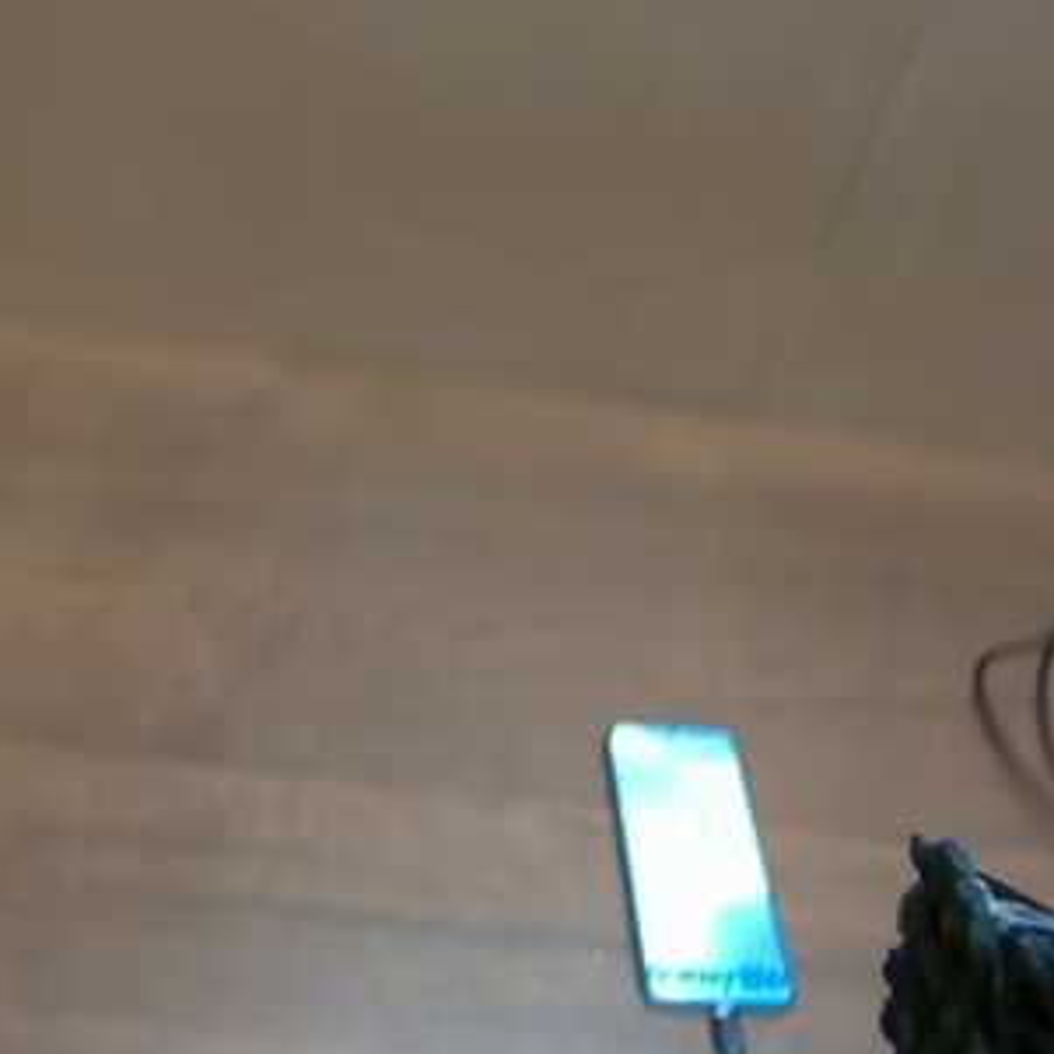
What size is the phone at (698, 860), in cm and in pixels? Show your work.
Physical size ≈ 15.9 cm
Endpoints: (677, 725), (721, 1008)
Size in pixels = √((721 − 677)² + (1008 − 725)²) = 286 px
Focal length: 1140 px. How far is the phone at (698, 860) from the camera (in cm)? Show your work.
Depth = focal length × physical size / size in pixels = 1140 × 15.9 / 286 = 63.4 cm
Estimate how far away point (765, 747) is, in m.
0.666
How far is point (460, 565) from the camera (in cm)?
73.9
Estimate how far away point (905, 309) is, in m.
0.831
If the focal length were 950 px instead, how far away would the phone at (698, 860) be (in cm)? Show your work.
Depth = focal length × physical size / size in pixels = 950 × 15.9 / 286 = 52.8 cm
